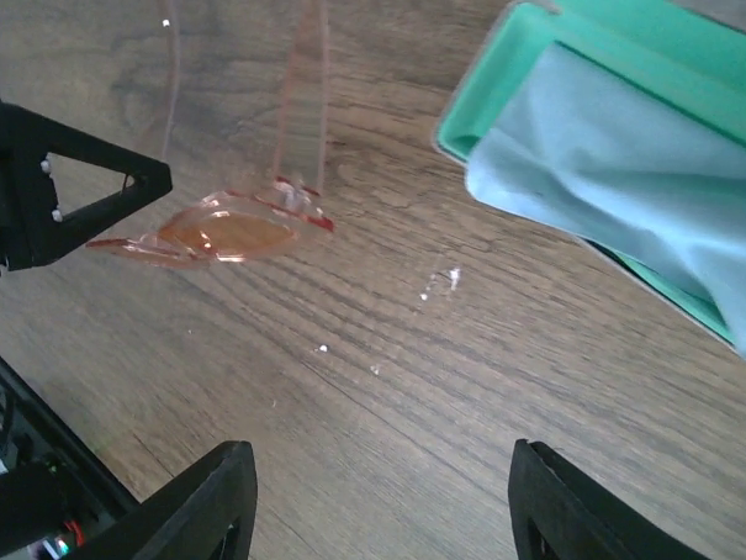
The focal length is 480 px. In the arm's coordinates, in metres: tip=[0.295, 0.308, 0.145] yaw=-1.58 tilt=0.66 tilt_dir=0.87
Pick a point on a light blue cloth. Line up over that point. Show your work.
Light blue cloth: pixel (587, 157)
Going straight down, the gripper lands at: (536, 367)
Error right in the image ≈ 0.020 m
Error up in the image ≈ 0.085 m
Image right, in the arm's axes = (cos(yaw), sin(yaw)) = (cos(-1.58), sin(-1.58)) = (-0.009, -1.000)
Image up, in the arm's axes = (-sin(yaw), cos(yaw)) = (1.000, -0.009)
Move = error right * image right + error up * image up = 0.020 * (-0.009, -1.000) + 0.085 * (1.000, -0.009) = (0.085, -0.021) m
New position = tip + move = (0.295, 0.308) + (0.085, -0.021) = (0.380, 0.287) m
Distance to move = sqrt(0.085^2 + (-0.021)^2) = 0.088 m
Lined up before the move (within 0.02 m)? 0.088 >= 0.02, so no
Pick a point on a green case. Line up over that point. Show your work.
Green case: pixel (702, 67)
Going straight down, the gripper lands at: (536, 367)
Error right in the image ≈ 0.056 m
Error up in the image ≈ 0.104 m
Image right, in the arm's axes = (cos(yaw), sin(yaw)) = (cos(-1.58), sin(-1.58)) = (-0.009, -1.000)
Image up, in the arm's axes = (-sin(yaw), cos(yaw)) = (1.000, -0.009)
Move = error right * image right + error up * image up = 0.056 * (-0.009, -1.000) + 0.104 * (1.000, -0.009) = (0.103, -0.057) m
New position = tip + move = (0.295, 0.308) + (0.103, -0.057) = (0.398, 0.251) m
Distance to move = sqrt(0.103^2 + (-0.057)^2) = 0.118 m
Lined up before the move (within 0.02 m)? 0.118 >= 0.02, so no
